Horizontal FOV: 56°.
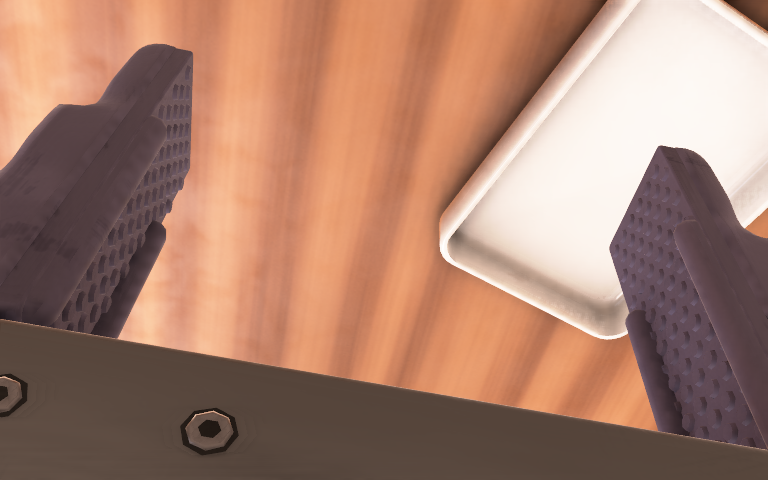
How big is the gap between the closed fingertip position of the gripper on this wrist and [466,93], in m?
0.224

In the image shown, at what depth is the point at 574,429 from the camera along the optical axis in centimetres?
6.9

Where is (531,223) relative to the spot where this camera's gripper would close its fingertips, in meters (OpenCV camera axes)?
(0.077, 0.008, 0.254)

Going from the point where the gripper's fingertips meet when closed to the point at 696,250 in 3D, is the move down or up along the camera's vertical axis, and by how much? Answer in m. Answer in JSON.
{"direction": "down", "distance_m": 0.020}

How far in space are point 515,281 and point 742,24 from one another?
0.174 metres

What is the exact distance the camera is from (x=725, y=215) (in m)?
0.128

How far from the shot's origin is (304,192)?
406 mm

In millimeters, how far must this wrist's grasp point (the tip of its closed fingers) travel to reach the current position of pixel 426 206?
256

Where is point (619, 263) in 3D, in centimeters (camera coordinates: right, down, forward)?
(5.1, 0.5, 15.6)

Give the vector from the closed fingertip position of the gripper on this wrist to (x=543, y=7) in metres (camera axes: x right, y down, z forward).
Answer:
(0.068, -0.092, 0.186)

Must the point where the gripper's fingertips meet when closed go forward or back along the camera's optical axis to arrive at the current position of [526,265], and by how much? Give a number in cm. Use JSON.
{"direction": "forward", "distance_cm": 27.1}

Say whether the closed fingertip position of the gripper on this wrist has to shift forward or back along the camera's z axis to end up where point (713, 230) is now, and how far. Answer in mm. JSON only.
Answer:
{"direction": "back", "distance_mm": 29}

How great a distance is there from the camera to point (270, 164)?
397mm

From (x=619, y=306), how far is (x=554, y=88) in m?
0.158

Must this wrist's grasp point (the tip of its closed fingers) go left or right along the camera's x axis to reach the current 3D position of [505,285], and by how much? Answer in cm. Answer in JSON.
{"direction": "right", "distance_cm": 6.1}

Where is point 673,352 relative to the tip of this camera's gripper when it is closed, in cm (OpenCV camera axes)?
(4.3, 3.7, -2.8)

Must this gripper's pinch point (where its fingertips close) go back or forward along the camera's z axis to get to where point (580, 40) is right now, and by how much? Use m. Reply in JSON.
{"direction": "forward", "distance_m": 0.184}

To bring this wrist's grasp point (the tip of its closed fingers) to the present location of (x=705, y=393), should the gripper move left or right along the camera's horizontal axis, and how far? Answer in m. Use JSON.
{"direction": "right", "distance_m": 0.044}

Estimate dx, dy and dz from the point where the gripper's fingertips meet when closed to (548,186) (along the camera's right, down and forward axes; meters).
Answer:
(0.083, -0.011, 0.239)

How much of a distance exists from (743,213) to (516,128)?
0.129 meters
